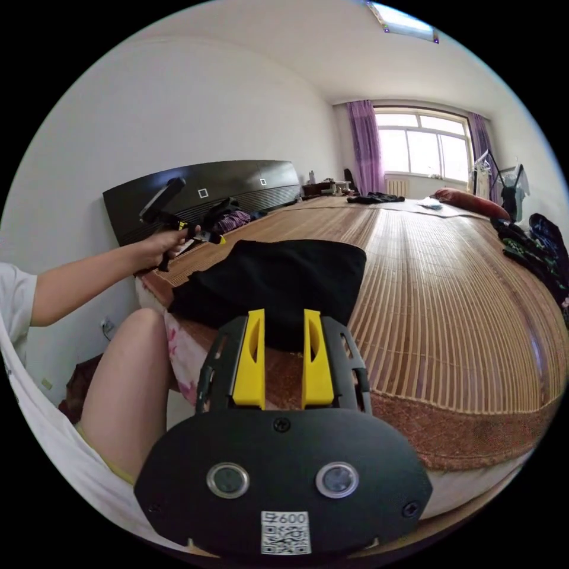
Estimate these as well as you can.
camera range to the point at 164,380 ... 11 inches
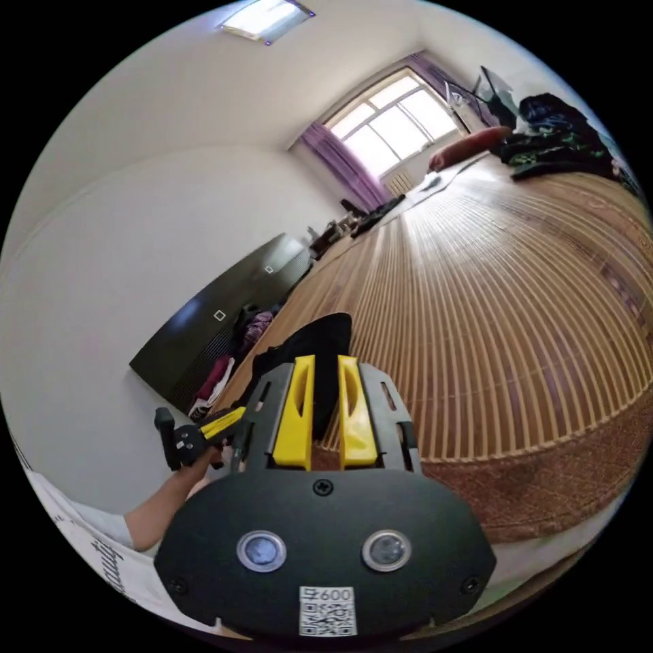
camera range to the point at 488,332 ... 7 inches
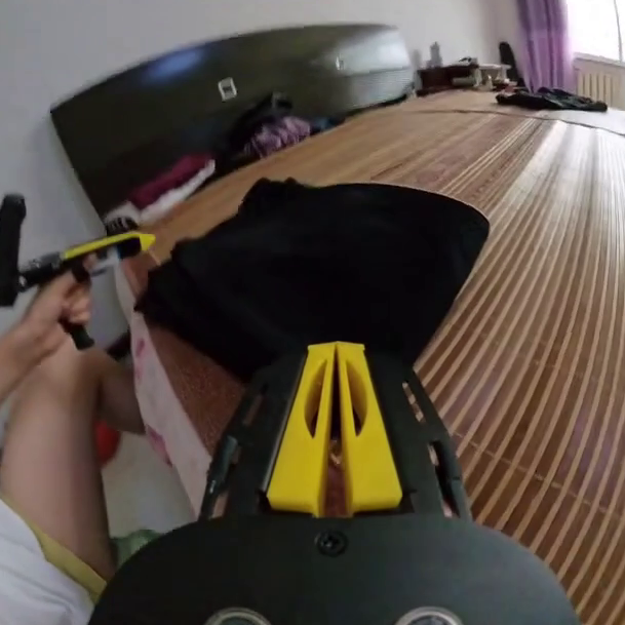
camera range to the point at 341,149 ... 29 inches
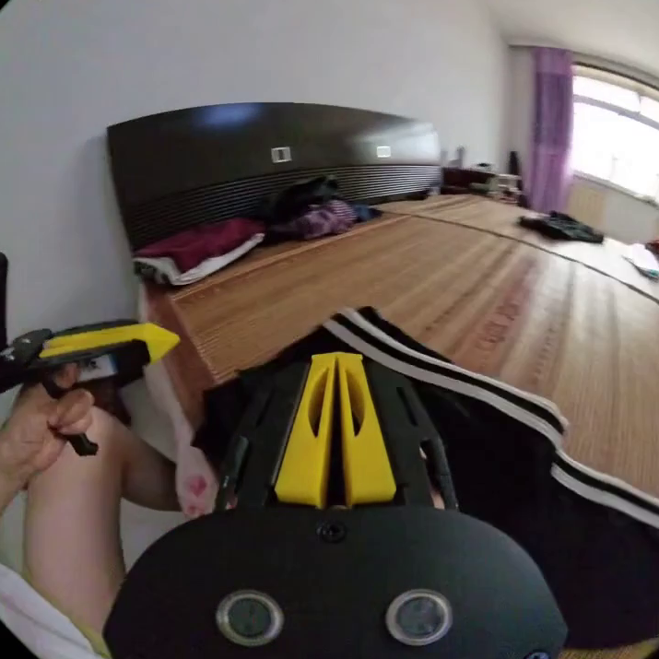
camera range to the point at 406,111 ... 58 inches
